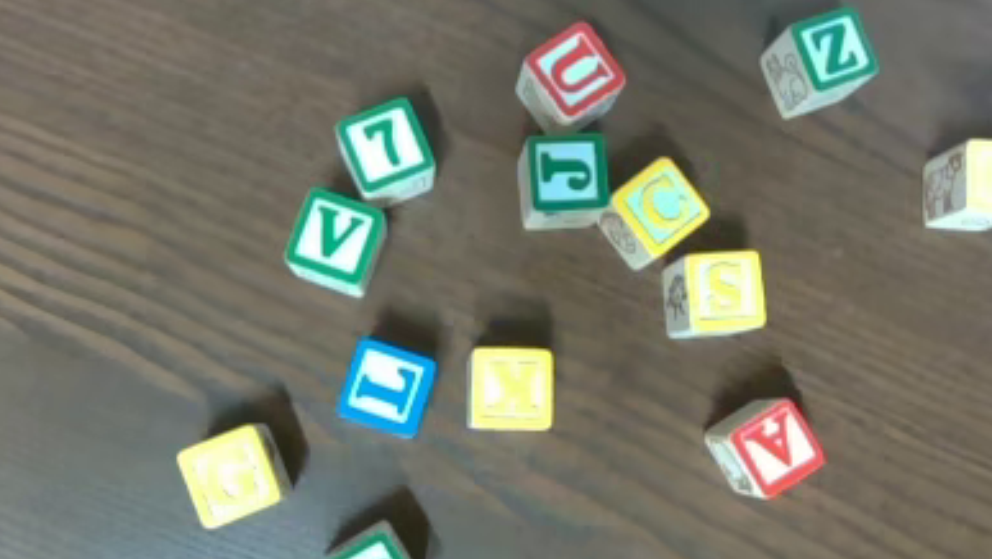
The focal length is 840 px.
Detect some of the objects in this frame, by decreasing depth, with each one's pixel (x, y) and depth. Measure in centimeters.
green letter block: [821, 60], 33.0 cm
yellow letter block: [716, 293], 32.2 cm
red letter block: [567, 83], 32.1 cm
yellow letter block: [657, 208], 32.0 cm
green letter block: [565, 183], 31.8 cm
yellow letter block: [508, 388], 31.2 cm
green letter block: [334, 244], 31.0 cm
blue letter block: [388, 388], 30.7 cm
yellow letter block: [234, 475], 30.2 cm

